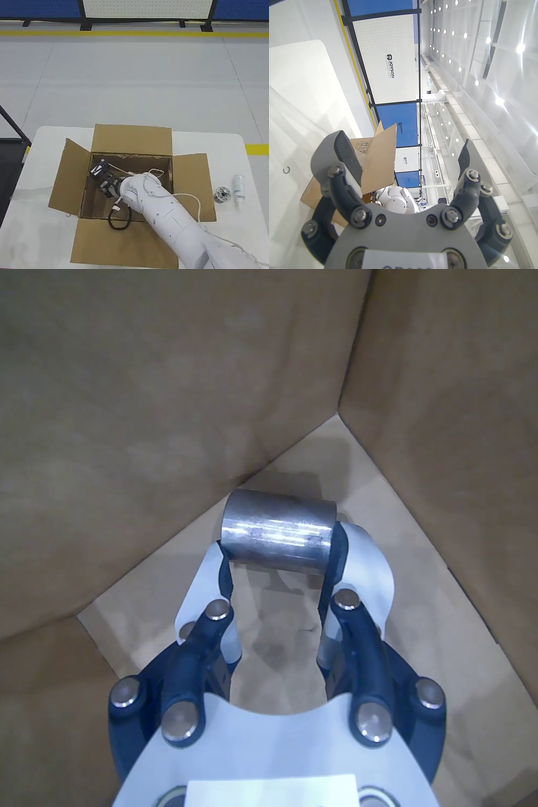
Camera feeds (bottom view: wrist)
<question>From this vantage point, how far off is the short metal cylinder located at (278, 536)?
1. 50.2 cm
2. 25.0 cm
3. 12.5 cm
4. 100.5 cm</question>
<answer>3</answer>
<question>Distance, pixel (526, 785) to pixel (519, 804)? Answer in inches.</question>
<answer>0.6 in</answer>
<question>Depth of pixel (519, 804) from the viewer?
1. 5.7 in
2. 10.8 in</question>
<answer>1</answer>
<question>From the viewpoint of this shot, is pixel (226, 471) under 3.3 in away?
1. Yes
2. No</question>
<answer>2</answer>
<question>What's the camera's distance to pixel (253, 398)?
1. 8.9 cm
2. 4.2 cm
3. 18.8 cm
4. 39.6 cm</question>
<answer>1</answer>
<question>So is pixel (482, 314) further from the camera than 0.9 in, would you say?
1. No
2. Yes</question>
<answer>2</answer>
